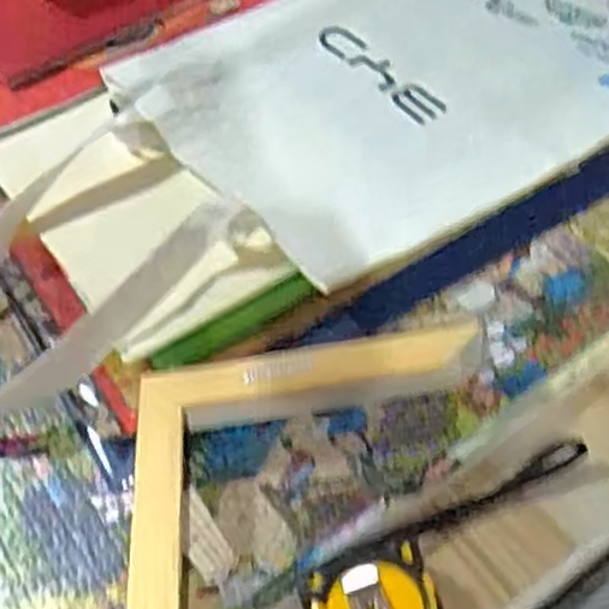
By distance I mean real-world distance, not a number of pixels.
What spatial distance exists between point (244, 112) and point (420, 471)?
34.5cm

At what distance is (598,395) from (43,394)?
34.8 cm

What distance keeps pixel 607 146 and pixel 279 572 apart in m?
0.40

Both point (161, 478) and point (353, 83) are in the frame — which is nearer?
point (161, 478)

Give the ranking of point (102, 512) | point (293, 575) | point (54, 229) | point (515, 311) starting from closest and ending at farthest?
point (293, 575)
point (102, 512)
point (515, 311)
point (54, 229)

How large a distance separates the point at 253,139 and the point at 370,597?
0.40 m

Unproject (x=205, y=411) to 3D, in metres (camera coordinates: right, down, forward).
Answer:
(-0.059, 0.063, 0.497)

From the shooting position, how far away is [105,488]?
503 millimetres

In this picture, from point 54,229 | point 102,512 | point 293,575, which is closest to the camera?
point 293,575

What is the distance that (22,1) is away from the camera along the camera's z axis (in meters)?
0.98

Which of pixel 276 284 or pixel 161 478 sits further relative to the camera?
pixel 276 284

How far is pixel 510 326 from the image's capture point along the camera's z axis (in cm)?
53.2

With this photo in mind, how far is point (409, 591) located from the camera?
407 mm

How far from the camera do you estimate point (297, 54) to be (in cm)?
70.9

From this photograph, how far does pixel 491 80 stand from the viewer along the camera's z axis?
66.0 cm

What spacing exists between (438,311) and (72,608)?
0.28 m

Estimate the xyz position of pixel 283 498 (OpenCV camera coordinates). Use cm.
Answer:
(-1.2, 11.1, 47.8)

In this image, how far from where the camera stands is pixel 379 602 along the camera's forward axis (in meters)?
0.40

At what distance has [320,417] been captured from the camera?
505mm

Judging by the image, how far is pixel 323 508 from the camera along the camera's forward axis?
47.1 centimetres

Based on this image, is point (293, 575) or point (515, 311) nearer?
point (293, 575)

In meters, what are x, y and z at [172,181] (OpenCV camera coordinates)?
(-0.102, -0.096, 0.650)

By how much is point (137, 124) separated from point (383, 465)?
13.58 inches
